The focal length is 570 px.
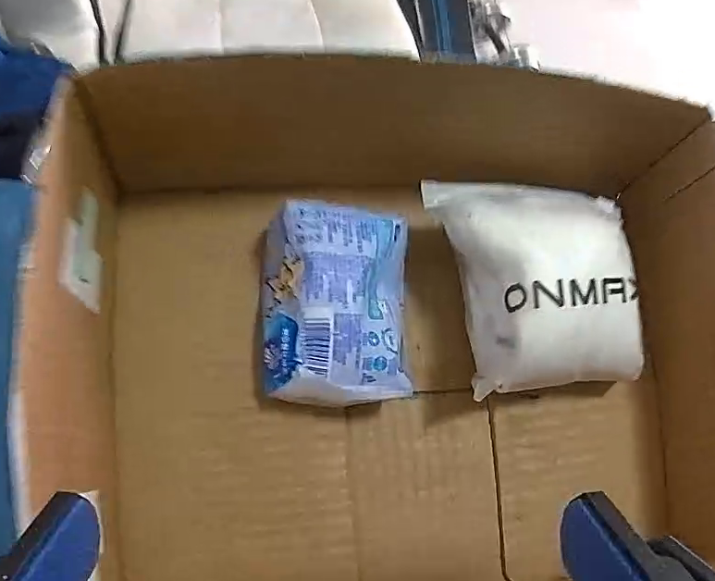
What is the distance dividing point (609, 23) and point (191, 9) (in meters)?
1.312

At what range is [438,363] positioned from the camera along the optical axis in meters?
0.292

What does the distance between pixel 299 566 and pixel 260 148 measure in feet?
0.659

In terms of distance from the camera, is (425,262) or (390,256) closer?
(390,256)

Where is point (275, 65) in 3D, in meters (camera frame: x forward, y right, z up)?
(0.212, -0.032, 0.090)

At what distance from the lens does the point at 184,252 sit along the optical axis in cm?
28.2

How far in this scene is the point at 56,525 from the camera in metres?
0.084

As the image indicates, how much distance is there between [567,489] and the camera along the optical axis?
11.12 inches

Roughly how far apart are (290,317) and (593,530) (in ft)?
0.585

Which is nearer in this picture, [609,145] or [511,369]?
[511,369]

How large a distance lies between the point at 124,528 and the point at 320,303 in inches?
5.59

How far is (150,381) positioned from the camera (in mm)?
260

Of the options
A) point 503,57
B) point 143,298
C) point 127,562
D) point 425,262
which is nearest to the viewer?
point 127,562

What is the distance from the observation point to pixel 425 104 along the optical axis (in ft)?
0.806

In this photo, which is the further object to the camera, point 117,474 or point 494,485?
point 494,485

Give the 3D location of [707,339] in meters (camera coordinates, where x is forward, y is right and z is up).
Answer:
(0.270, 0.193, -0.024)

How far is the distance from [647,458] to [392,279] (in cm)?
18.8

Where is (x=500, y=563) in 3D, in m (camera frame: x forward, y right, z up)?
(0.264, 0.076, -0.140)

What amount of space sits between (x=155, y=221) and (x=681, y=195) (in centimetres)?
29.2

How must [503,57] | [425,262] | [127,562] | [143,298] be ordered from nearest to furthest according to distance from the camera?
1. [127,562]
2. [143,298]
3. [425,262]
4. [503,57]

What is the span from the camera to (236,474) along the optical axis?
0.837ft

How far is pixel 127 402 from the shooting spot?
255 millimetres

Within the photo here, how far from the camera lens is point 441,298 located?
30.2cm
